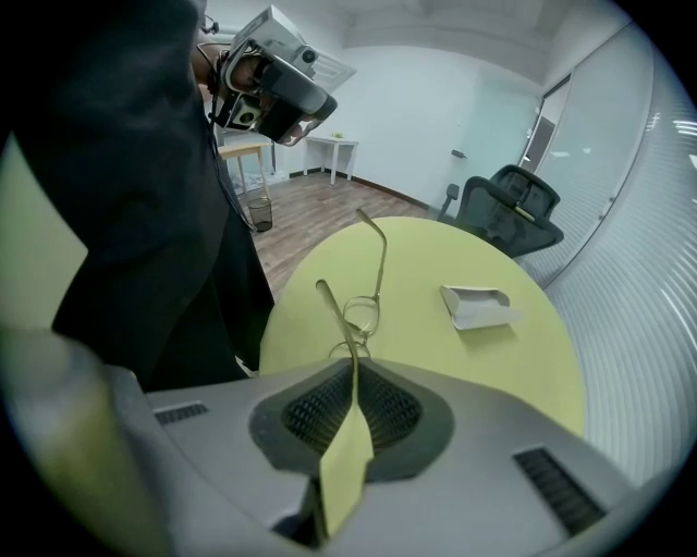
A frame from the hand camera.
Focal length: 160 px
(1) How distant is the surface at (334, 151) from the lenses at (358, 319) in inches?
Solution: approx 108.0 inches
(2) For the surface at (332, 264) and the lenses at (358, 319), whose distance to the camera is larger?
Solution: The surface at (332, 264) is farther.
(3) Distance of the surface at (321, 212) from the lens in inches?
Solution: Depth: 72.5 inches.
(4) So how far is the surface at (471, 171) from the surface at (449, 201) in inches?
Solution: Somewhere around 59.8 inches.
(5) Checking: how far is the surface at (391, 285) from my camera right now in inches?
Solution: Estimated at 11.4 inches.
(6) Say which is more distant from the camera: the surface at (403, 220) or the surface at (449, 201).
Solution: Farther: the surface at (449, 201)
(7) Which one is farther, camera-wise: the surface at (471, 171) or the surface at (334, 151)?
Solution: The surface at (334, 151) is the more distant one.
